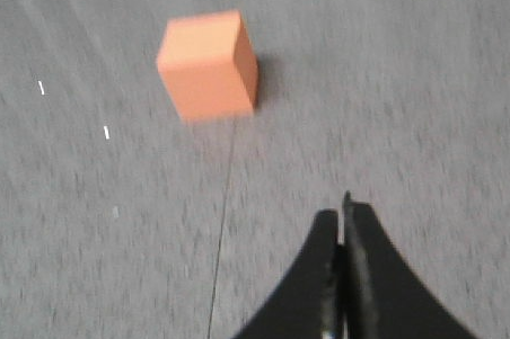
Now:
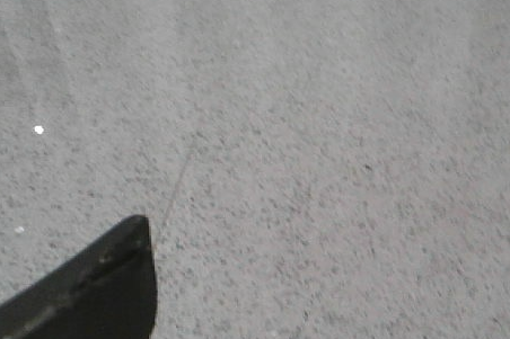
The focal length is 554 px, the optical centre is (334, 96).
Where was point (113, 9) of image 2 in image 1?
[140, 14]
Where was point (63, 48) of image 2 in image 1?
[108, 60]
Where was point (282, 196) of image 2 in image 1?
[320, 155]
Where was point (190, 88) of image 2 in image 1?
hidden
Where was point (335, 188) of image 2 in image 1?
[364, 140]
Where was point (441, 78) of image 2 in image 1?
[444, 20]
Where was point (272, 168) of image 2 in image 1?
[307, 133]
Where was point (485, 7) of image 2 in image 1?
out of view
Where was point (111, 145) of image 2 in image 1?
[170, 139]
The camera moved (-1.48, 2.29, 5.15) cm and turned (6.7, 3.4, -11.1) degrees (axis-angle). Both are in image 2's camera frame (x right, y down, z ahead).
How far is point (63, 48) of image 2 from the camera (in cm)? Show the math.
Same point in image 1: (108, 60)
Lens distortion: small
Without the rotation = (108, 60) rotated by (-6.7, -3.4, 11.1) degrees = (75, 77)
Shift in y = 77 − 48 = 29 px
Pixels from centre = 77 − 96 = -19 px
Depth = (focal length × move down − pixels from centre × move ahead) ÷ shift = (554 × 2.29 − (-19) × 5.15) ÷ 29 = (1268.66 − (-97.85)) ÷ 29 = 1366.51 ÷ 29 = 47.1 cm
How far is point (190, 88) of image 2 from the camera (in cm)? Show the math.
Same point in image 1: hidden, so can't triangulate
Depth by eye ≈ 44.4 cm
